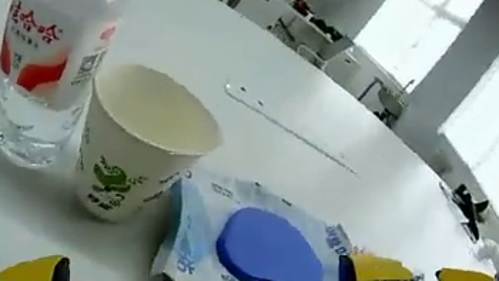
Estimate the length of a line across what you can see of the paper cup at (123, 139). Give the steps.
Actual size ≈ 8.7 cm
Edge pixels: (76, 181), (183, 87)
Size in the image = sqrt((183 - 76)^2 + (181 - 87)^2) = 142 px
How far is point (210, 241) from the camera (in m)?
0.20
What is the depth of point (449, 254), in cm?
52.3
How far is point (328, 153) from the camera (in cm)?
47.8
